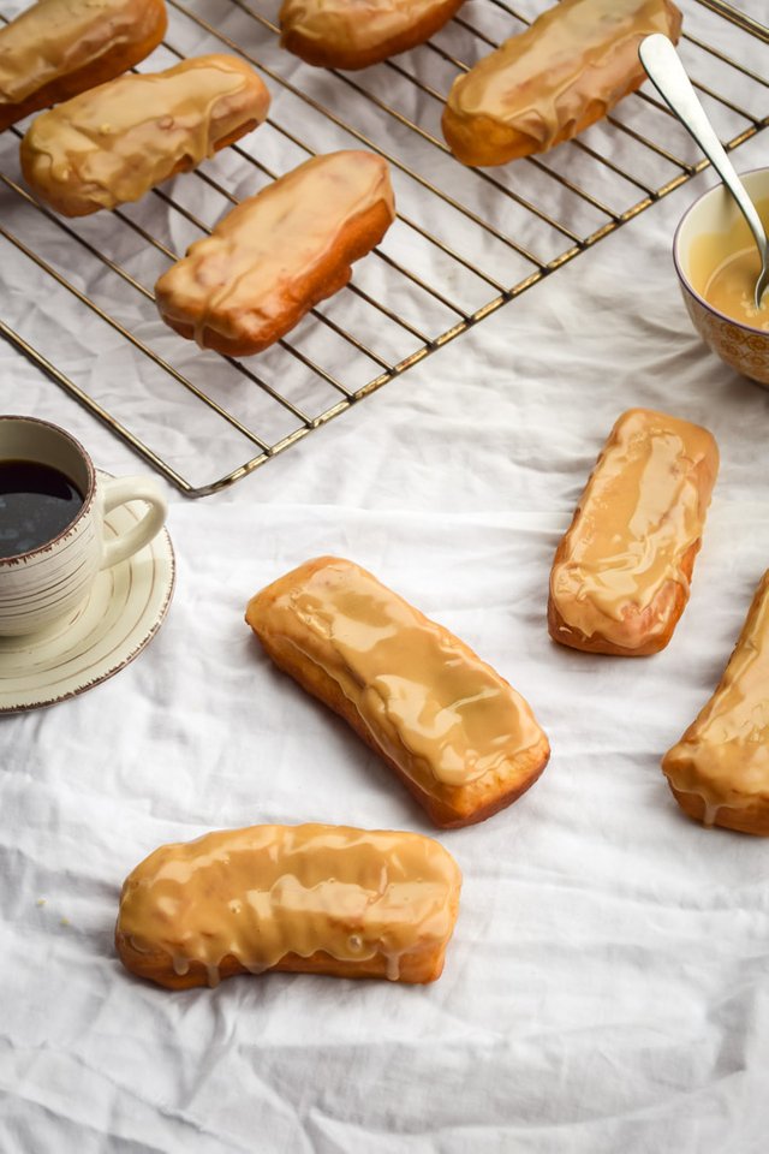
[request] open gripper how much for the maple bar doughnut at pixel (291, 906)?
[reply] approximately 0.052m
[request] How long is the maple bar doughnut at pixel (291, 906) in actual size?
[reply] approximately 0.122m
[request] Depth estimate for the maple bar doughnut at pixel (291, 906), please.
[reply] approximately 0.794m
[request] Estimate how far from the lens the coffee cup handle at pixel (142, 527) is.
[reply] approximately 0.886m
